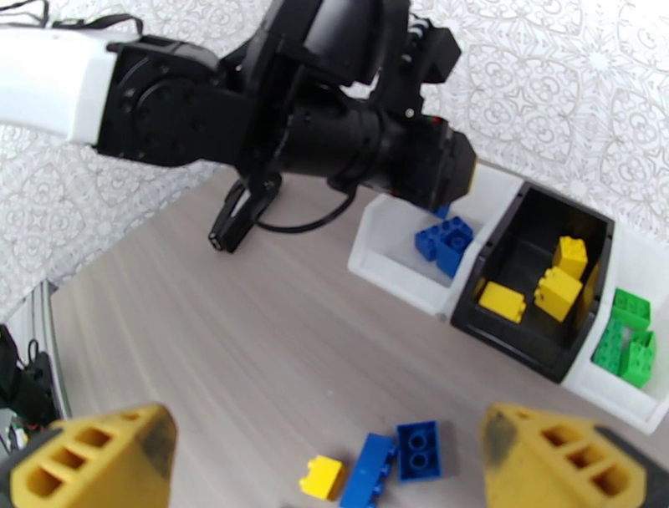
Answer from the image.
**Pushed sideways the long way to the frame's border, which border does the green brick @ (607, 355) hit, right or left?
[A] right
[B] left**
[B] left

**From the camera's view, which side of the green brick @ (607, 355) should I push, right or left, to slide it toward the yellow lego @ (497, 298)?
[A] right
[B] left**
[A] right

**In top-left-origin pixel coordinates, is the y of the blue brick @ (419, 461) minus the y of the green brick @ (607, 355) negative or positive?
[A] negative
[B] positive**
[B] positive

**Hooking the yellow lego @ (497, 298) and towing it rightward across the picture would take it which way, toward the centre or away from the centre?
[A] away from the centre
[B] toward the centre**
[A] away from the centre

**Scanning this photo from bottom to top, which of the green brick @ (607, 355) or the blue brick @ (419, 461) do you reach last?
[A] the blue brick
[B] the green brick**
[B] the green brick

